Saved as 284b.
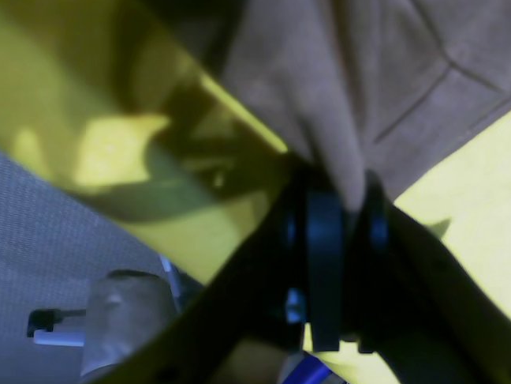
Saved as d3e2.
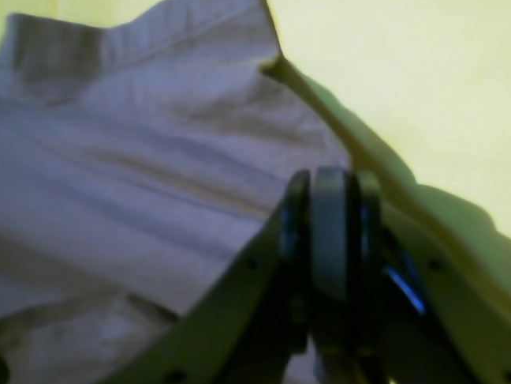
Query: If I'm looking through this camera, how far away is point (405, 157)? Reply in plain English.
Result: The camera depth at point (405, 157) is 13.1 cm.
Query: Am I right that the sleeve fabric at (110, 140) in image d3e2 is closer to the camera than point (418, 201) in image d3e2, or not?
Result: no
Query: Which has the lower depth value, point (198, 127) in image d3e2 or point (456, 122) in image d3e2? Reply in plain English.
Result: In the comparison between point (198, 127) in image d3e2 and point (456, 122) in image d3e2, the closer to the camera is point (456, 122) in image d3e2.
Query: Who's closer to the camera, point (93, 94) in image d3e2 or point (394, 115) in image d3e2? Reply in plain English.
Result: Of point (93, 94) in image d3e2 and point (394, 115) in image d3e2, the shallower in depth is point (394, 115) in image d3e2.
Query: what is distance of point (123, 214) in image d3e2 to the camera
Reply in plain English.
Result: The estimated depth of point (123, 214) in image d3e2 from the camera is 19.5 cm.
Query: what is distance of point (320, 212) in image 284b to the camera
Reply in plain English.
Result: The distance from the camera to point (320, 212) in image 284b is 9.1 cm.
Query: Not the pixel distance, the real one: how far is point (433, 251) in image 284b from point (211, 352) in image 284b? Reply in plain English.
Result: The distance separating point (433, 251) in image 284b and point (211, 352) in image 284b is roughly 4.7 cm.
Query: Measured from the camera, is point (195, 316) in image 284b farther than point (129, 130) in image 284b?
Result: no
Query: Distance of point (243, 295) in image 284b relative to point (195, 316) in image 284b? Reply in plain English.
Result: The distance of point (195, 316) in image 284b from point (243, 295) in image 284b is about 0.9 cm.
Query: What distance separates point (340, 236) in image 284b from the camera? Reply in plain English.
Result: The camera sees point (340, 236) in image 284b at a depth of 9.0 cm.
